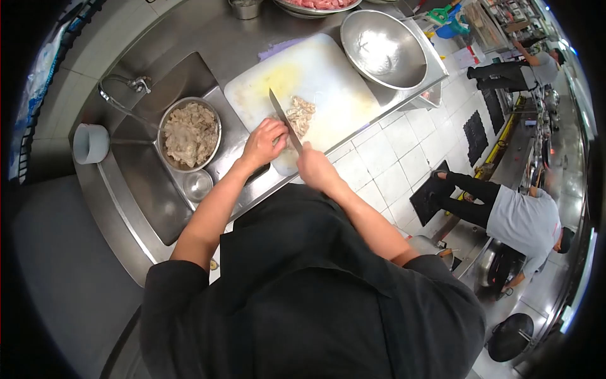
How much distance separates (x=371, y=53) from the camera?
55.4 cm

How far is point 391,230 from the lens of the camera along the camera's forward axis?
1.263 feet

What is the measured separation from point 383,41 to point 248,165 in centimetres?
66.4

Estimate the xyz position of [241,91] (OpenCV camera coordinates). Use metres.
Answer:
(-0.189, -0.269, 0.501)

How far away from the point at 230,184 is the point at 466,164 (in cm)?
240.9

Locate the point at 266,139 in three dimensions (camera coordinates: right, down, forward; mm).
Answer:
(-95, -104, 454)

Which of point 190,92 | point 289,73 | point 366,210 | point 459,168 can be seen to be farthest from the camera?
point 459,168

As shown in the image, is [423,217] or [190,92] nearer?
[190,92]

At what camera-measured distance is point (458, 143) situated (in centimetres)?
163.5

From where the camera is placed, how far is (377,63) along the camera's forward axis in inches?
22.38

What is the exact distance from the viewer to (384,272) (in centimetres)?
20.9

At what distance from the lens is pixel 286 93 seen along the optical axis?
0.53 m

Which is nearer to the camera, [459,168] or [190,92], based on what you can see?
[190,92]

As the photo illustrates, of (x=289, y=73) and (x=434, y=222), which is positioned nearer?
(x=289, y=73)

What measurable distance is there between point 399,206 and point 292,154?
1416 mm

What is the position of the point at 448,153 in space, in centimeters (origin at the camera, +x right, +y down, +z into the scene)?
(149.5, -31.2, 162.1)

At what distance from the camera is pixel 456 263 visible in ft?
3.22

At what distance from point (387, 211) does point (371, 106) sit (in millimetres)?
1270

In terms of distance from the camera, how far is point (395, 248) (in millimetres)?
357

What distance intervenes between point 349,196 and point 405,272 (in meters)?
0.22

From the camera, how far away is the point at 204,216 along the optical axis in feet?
1.17

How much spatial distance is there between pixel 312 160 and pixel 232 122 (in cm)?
60.9

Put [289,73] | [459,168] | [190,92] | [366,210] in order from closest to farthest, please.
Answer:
[366,210] → [289,73] → [190,92] → [459,168]
